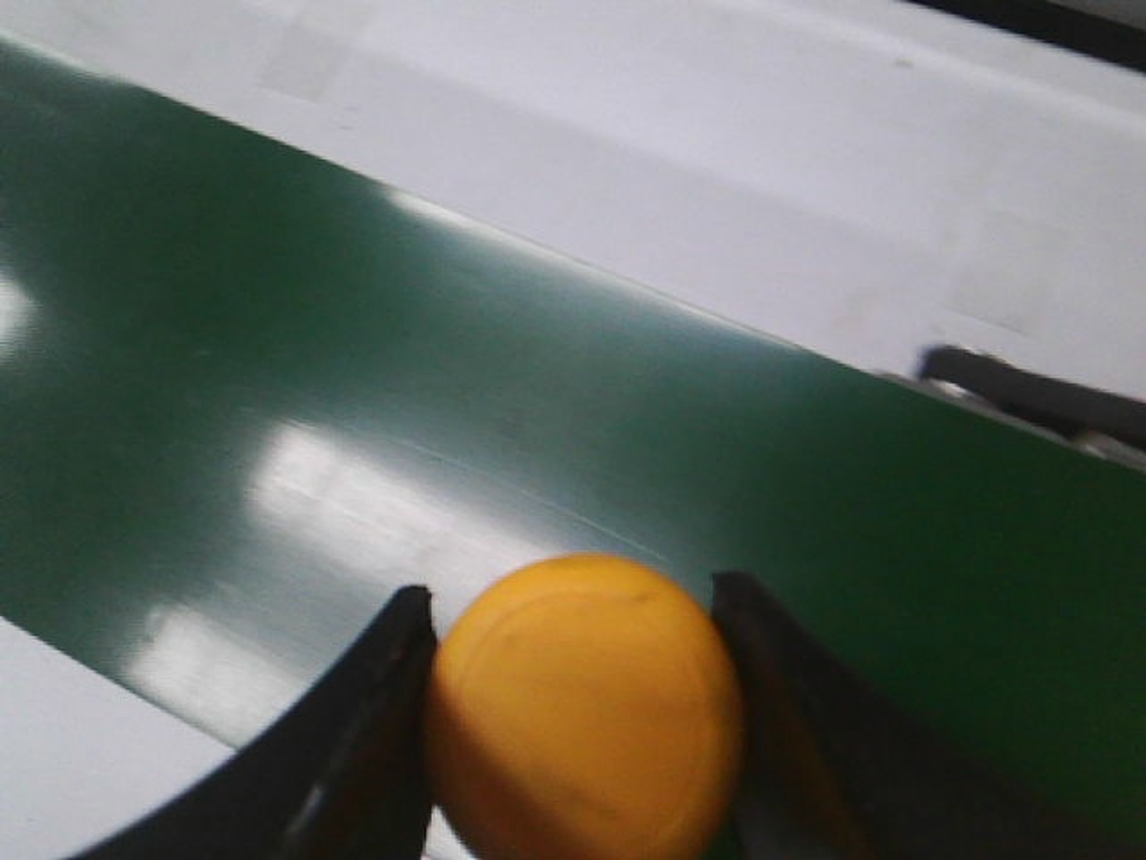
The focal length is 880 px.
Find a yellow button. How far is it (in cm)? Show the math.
Pixel: (586, 715)
Opposite edges: (428, 707), (740, 707)
Size in pixels = 740 - 428 = 312 px
Physical size ≈ 3.4 cm
Depth = focal length * physical size / size in pixels = 880 * 3.4 / 312 = 9.6 cm
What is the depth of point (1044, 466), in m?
0.210
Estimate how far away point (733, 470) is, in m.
0.218
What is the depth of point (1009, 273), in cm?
29.7
